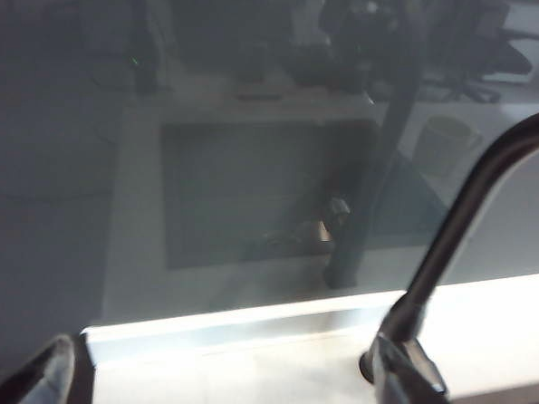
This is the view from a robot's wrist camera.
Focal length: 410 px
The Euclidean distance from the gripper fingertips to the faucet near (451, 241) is thirty centimetres.
